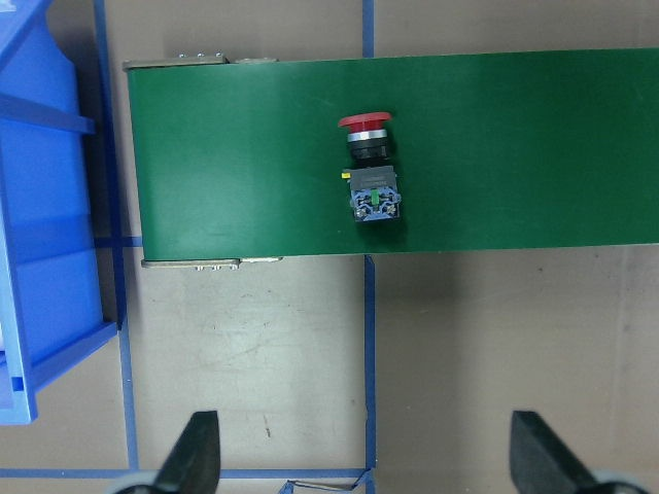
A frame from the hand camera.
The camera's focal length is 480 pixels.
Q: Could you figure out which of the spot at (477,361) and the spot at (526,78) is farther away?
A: spot at (477,361)
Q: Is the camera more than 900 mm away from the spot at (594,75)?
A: no
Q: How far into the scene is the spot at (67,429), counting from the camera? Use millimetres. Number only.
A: 480
